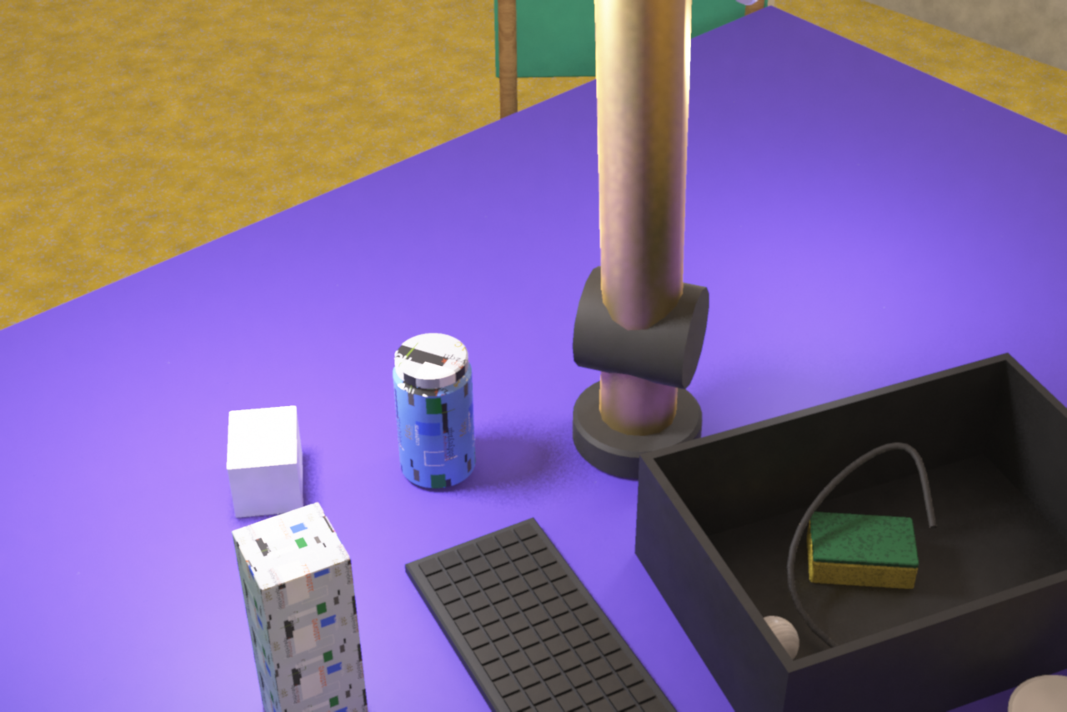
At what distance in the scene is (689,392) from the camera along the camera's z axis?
151.4 cm

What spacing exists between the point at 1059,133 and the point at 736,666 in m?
1.071

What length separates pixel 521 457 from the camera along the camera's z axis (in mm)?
1485

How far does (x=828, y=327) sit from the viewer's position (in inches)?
64.92

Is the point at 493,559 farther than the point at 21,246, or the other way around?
the point at 21,246

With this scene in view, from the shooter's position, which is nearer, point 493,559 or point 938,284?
point 493,559

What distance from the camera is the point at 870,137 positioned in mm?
1970

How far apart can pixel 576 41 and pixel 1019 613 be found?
1389 millimetres

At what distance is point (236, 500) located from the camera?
55.36 inches

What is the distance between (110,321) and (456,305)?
14.97 inches

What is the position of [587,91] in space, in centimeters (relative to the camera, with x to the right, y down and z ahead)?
(7.4, -36.2, 207.4)

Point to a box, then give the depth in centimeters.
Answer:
(302, 614), 110.9 centimeters

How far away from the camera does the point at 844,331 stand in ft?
5.391

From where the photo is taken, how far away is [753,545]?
4.541ft

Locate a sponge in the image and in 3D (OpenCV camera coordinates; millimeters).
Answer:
[862, 550], at (289, 171, 1333)

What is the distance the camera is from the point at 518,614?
1306mm

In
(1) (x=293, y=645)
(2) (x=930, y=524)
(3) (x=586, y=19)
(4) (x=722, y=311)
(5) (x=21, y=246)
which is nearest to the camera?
(1) (x=293, y=645)

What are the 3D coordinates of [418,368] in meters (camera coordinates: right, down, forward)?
(-0.104, 0.012, 1.372)

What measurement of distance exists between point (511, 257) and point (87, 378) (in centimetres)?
49.3
